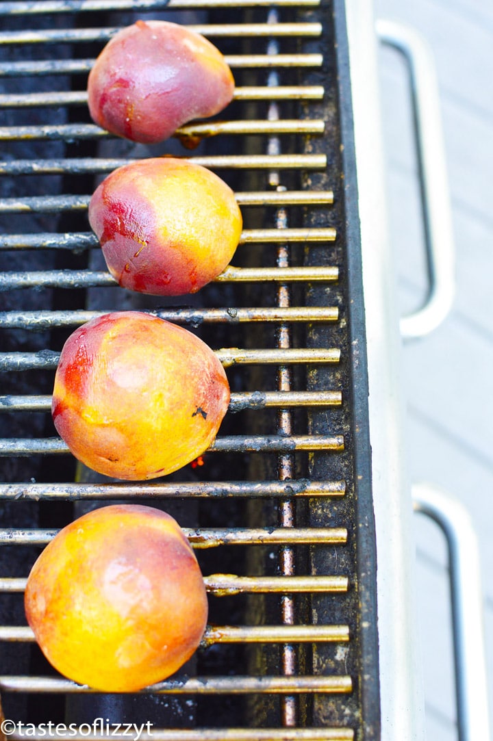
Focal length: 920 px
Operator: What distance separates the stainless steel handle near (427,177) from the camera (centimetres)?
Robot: around 44.7 centimetres
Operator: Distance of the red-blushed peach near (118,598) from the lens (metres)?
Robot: around 0.322 metres
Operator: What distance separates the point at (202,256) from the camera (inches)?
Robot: around 14.4 inches
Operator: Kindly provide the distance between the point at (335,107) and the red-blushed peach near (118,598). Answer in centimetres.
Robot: around 22.9 centimetres
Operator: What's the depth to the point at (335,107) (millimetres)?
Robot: around 406 millimetres
